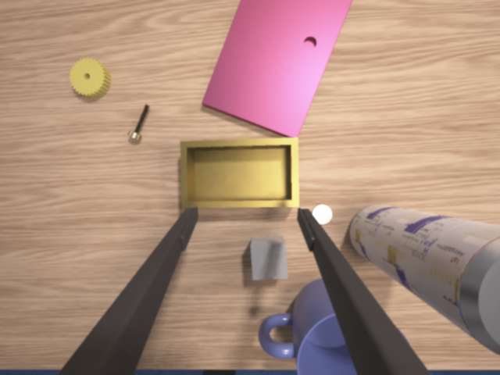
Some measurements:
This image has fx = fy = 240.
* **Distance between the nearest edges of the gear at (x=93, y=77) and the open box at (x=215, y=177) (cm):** 10.2
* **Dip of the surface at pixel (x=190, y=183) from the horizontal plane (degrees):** 88
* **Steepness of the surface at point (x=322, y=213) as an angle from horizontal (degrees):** 0
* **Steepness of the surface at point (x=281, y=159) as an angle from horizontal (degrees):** 0
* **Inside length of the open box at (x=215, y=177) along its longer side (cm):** 9.1
